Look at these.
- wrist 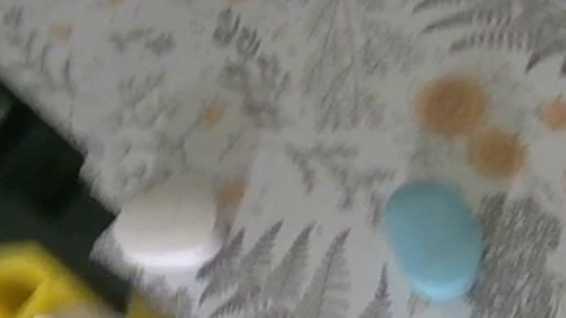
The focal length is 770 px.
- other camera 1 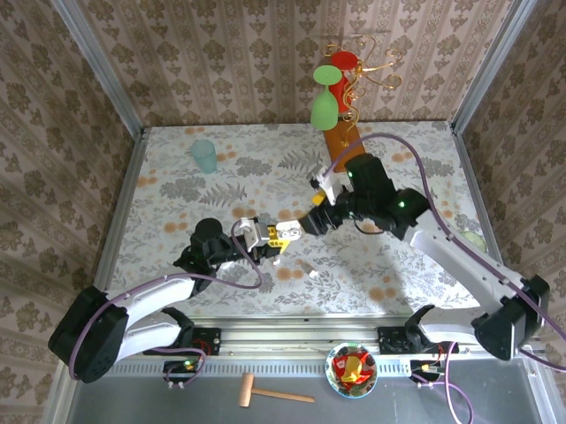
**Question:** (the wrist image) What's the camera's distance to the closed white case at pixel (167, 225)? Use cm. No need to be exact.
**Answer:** Approx. 40 cm

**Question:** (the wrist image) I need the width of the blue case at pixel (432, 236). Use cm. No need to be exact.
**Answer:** Approx. 4 cm

